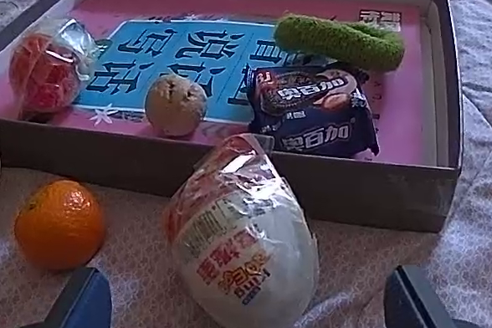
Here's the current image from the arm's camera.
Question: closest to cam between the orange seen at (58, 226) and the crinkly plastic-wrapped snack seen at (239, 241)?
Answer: crinkly plastic-wrapped snack

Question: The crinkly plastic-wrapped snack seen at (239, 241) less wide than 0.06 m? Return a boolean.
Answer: true

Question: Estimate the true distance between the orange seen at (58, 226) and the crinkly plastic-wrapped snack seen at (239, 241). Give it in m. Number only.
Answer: 0.082

